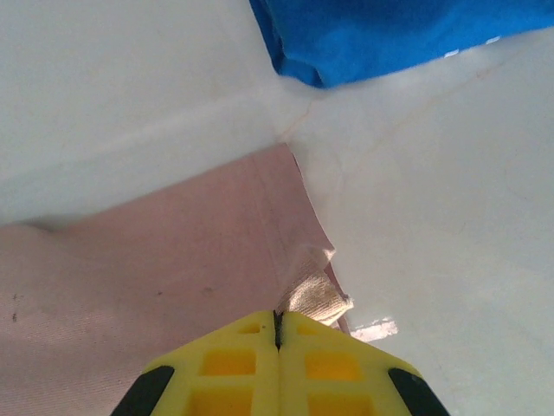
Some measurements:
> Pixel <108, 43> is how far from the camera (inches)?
7.4 in from the camera.
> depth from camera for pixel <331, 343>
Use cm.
Estimated at 7.3 cm.
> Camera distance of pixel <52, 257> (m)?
Somewhere near 0.194 m.
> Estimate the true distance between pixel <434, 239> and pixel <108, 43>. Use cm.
Around 21.8 cm.
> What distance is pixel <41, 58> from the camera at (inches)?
I'd say 7.5 in.
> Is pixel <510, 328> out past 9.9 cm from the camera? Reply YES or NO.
YES
